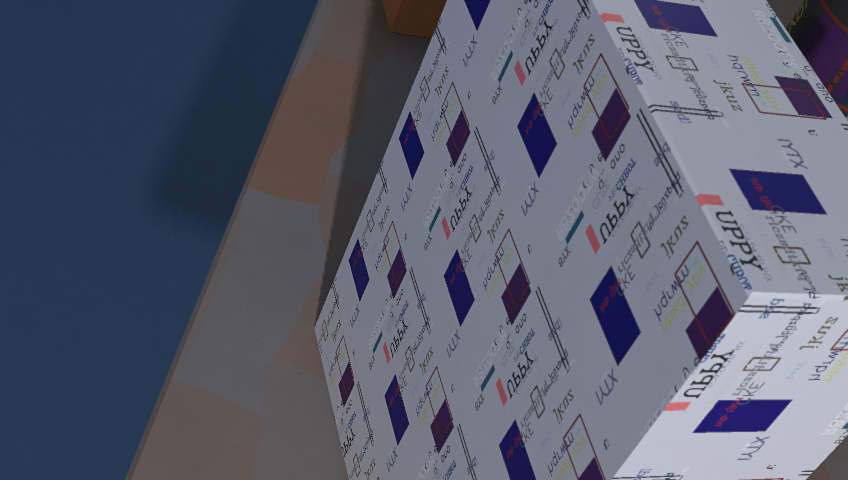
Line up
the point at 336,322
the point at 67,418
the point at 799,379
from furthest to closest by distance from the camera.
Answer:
the point at 67,418
the point at 336,322
the point at 799,379

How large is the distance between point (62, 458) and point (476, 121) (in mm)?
914

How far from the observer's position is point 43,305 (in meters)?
1.275

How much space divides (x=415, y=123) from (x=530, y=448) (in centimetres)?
12.4

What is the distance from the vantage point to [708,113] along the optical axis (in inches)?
10.84

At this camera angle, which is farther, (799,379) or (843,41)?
(843,41)

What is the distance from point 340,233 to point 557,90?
0.226 m

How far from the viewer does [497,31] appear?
34.2cm

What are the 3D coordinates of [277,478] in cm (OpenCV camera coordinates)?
(-5.1, 8.2, 42.7)

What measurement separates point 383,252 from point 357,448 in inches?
2.77

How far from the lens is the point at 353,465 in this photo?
432 mm

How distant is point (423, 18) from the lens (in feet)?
2.073

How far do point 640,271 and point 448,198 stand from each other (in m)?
0.106

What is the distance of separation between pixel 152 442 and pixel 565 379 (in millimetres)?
180

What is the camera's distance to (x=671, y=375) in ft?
0.847

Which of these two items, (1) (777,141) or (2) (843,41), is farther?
(2) (843,41)

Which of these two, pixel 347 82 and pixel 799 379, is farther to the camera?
pixel 347 82

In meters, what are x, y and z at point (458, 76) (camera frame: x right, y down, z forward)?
(0.010, -0.048, 0.365)

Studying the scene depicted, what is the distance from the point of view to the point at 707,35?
0.300 m

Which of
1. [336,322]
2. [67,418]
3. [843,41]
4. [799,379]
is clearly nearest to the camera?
[799,379]

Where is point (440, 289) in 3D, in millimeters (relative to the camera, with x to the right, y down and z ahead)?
(5, 15, 370)

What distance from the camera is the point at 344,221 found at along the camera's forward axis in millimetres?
528

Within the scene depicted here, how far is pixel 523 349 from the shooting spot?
31.9 centimetres
